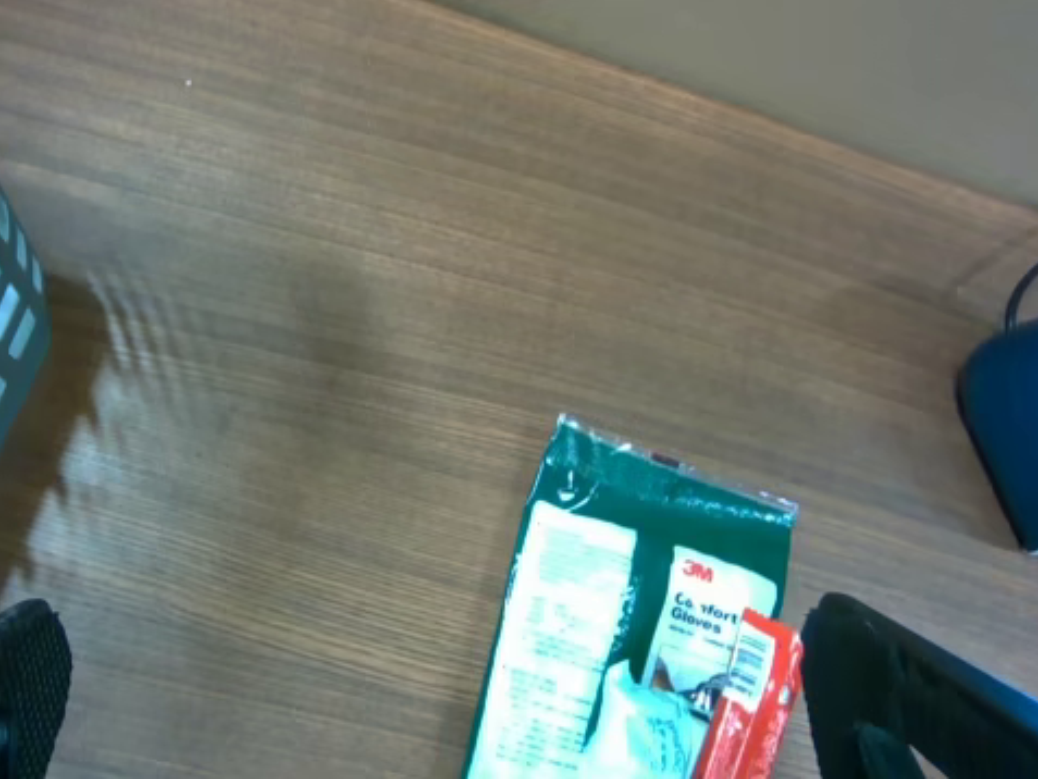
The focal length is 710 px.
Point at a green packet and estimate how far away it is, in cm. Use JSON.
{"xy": [649, 551], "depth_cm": 34.2}
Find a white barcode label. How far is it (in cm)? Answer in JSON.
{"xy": [751, 660], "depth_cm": 33.5}
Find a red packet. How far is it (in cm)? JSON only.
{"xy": [751, 710], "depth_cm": 32.8}
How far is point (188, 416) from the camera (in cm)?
34.4
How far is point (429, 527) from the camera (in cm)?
34.5
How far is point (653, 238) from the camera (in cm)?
41.0
